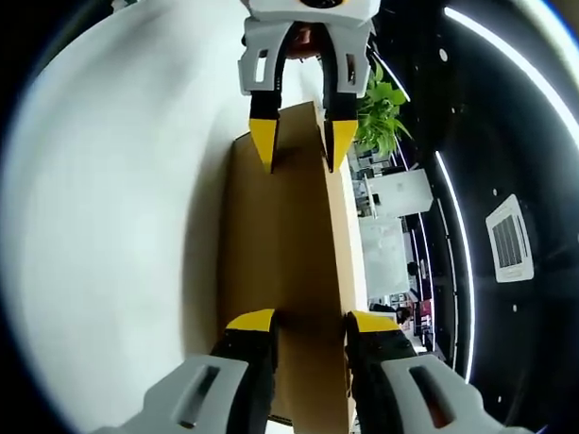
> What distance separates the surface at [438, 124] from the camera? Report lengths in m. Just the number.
2.857
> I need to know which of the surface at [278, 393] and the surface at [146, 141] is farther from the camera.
surface at [146, 141]
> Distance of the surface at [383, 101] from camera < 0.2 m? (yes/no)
No.
